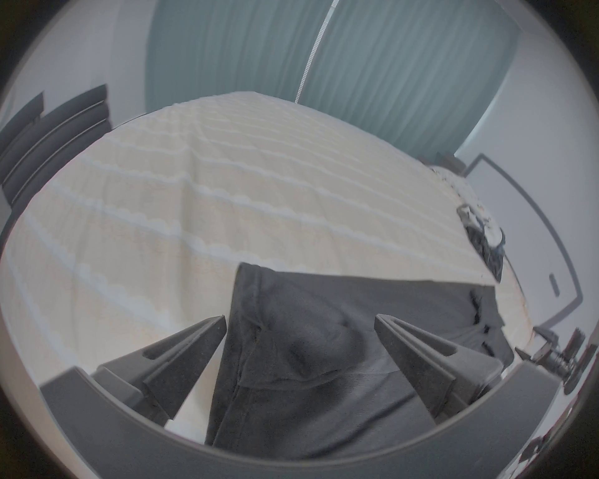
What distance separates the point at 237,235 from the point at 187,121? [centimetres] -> 38.2 cm
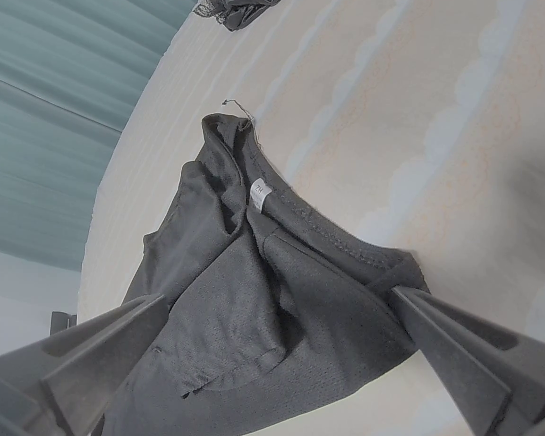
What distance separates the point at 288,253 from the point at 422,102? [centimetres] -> 10.5 cm
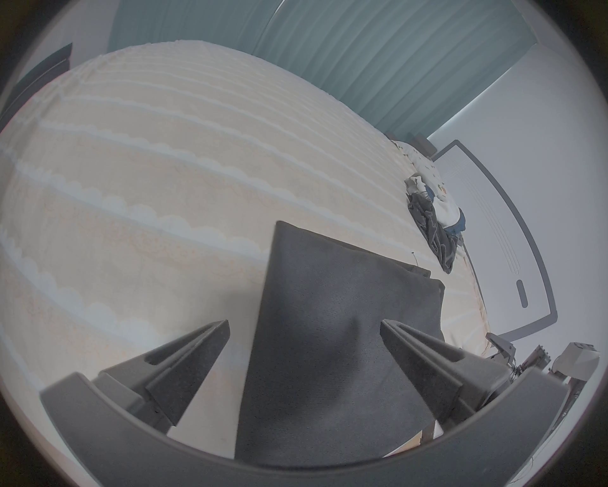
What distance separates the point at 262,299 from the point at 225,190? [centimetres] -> 10.2 cm
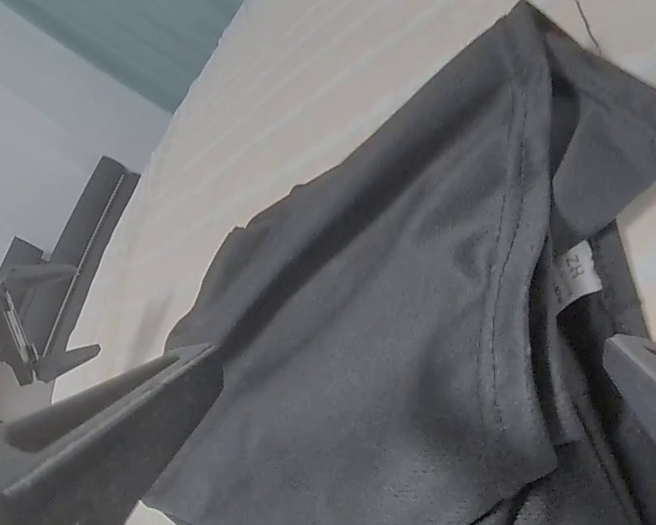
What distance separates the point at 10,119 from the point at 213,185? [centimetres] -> 247.3 cm
